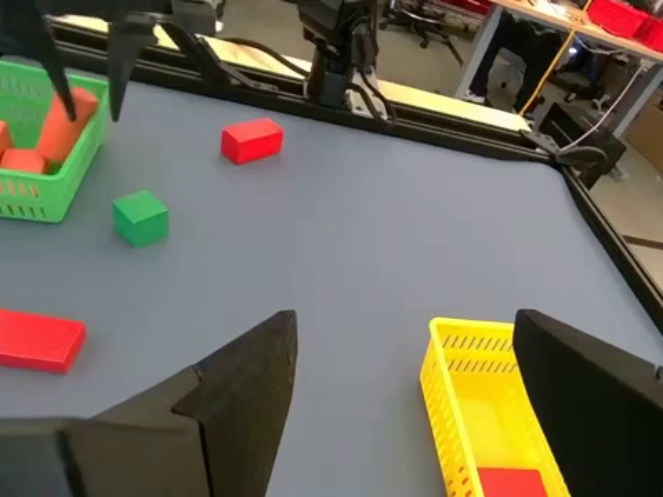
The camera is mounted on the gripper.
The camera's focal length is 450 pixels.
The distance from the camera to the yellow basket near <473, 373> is 13.3 inches.
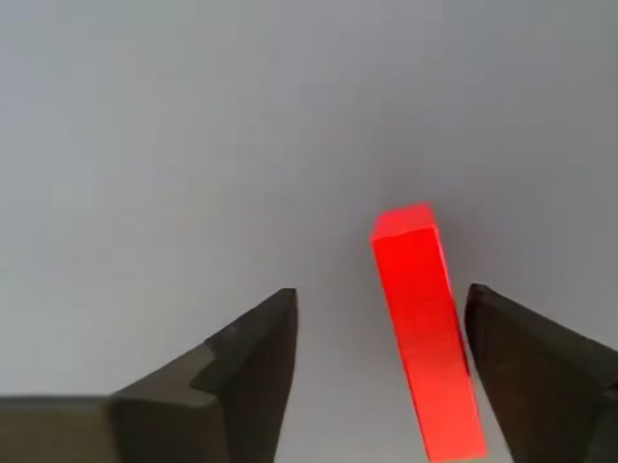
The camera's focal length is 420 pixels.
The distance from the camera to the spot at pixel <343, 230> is 5.5 inches.
